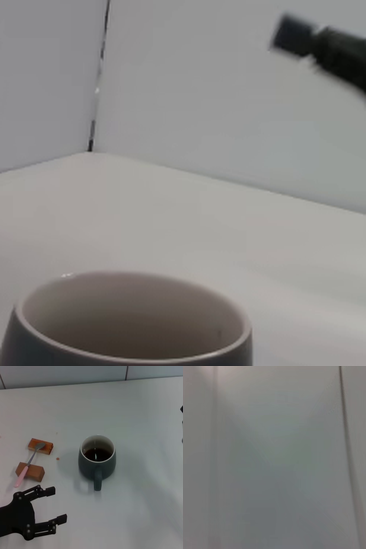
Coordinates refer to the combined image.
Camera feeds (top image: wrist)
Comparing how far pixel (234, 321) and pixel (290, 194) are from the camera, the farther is pixel (290, 194).
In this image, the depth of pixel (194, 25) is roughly 89cm.
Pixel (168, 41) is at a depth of 91cm.
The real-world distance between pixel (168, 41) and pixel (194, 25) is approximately 3cm.
